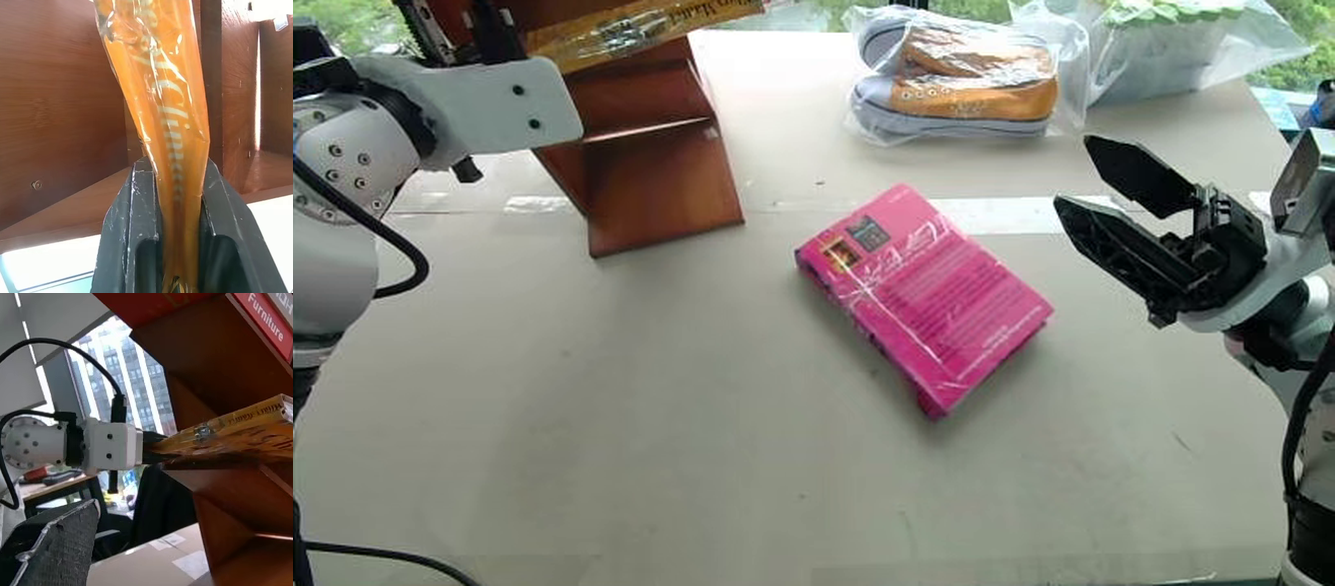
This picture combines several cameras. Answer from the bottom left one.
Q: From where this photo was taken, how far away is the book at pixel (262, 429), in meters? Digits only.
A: 0.317
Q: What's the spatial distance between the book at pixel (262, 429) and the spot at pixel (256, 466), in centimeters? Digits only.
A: 11.7
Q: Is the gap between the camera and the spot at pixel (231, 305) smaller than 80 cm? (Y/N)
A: Y
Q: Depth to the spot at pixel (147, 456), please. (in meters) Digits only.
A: 0.429
